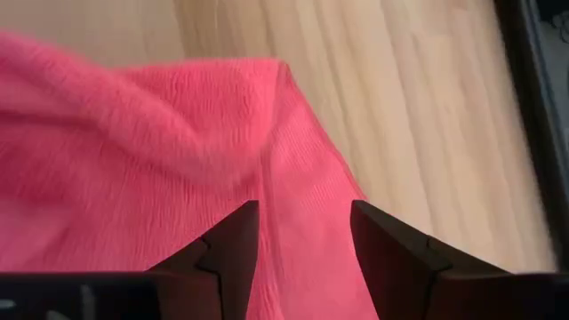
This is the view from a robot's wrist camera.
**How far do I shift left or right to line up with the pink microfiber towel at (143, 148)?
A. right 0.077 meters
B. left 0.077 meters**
B. left 0.077 meters

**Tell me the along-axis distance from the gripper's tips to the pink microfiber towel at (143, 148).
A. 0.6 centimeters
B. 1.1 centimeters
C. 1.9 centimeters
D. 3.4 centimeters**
D. 3.4 centimeters

